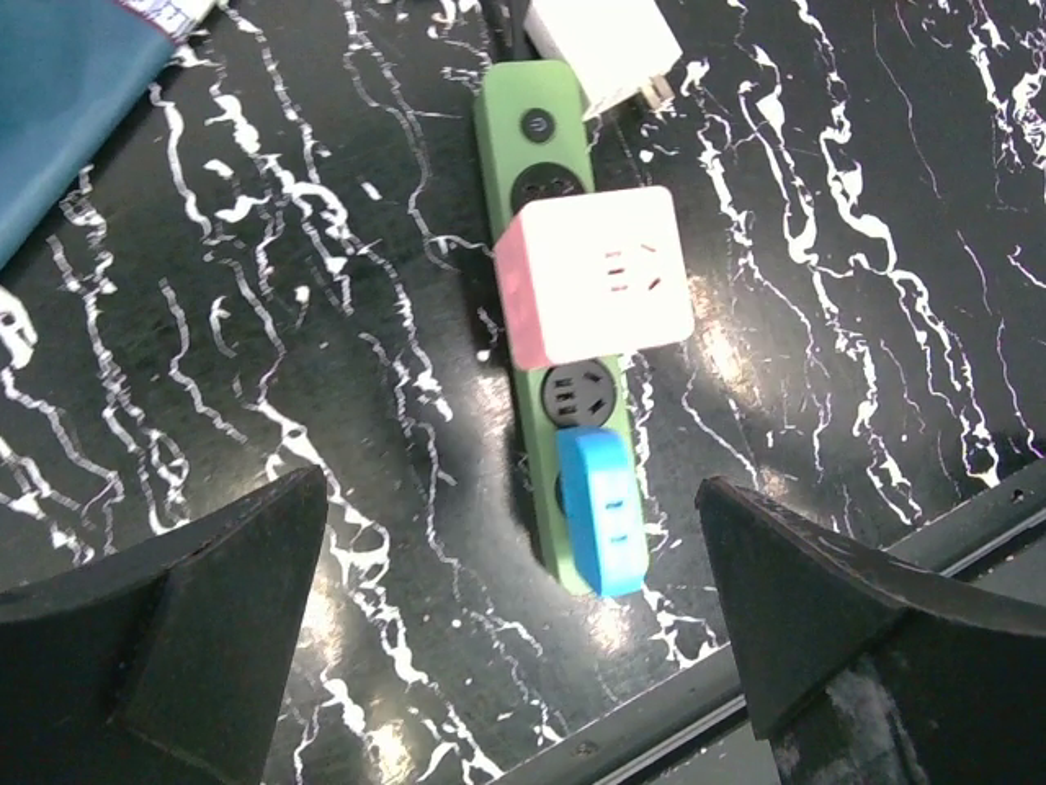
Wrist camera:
Toward the pink block seen at (590,269), the green power strip must move in the image in this vertical direction: down.
The answer for where the blue plug block seen at (597,475) is vertically in the image relative to the green power strip is down.
